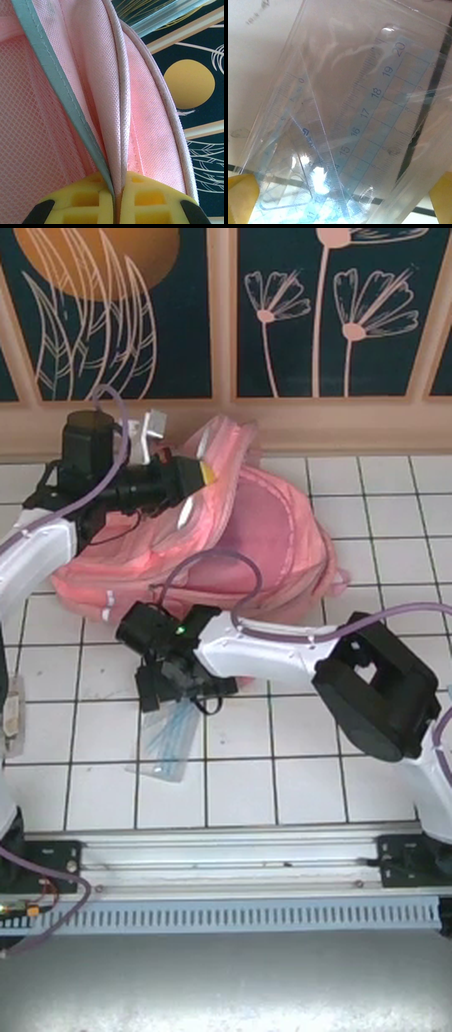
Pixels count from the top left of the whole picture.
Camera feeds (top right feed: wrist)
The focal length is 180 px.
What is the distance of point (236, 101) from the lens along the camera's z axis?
0.088 m

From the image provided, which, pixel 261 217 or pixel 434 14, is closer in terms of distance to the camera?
pixel 434 14

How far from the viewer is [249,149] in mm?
93

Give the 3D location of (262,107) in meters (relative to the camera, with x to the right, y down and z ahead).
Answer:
(-0.037, -0.002, 0.088)

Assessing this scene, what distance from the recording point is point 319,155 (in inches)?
3.65

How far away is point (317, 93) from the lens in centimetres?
8.6

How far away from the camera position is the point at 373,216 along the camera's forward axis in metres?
0.099

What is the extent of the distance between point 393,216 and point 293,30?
0.347 feet

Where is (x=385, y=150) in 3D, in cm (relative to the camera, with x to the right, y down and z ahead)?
(2.2, 1.9, 9.0)

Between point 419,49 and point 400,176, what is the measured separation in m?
0.061

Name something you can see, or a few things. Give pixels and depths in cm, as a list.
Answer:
- packet (365, 112): 8.7 cm

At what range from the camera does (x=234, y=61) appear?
8.4cm

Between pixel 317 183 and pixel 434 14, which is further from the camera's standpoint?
pixel 317 183

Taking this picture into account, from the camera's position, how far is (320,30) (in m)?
0.079

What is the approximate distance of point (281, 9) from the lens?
0.078 meters

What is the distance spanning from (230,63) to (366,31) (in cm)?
6.3

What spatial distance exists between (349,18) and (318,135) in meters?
0.054
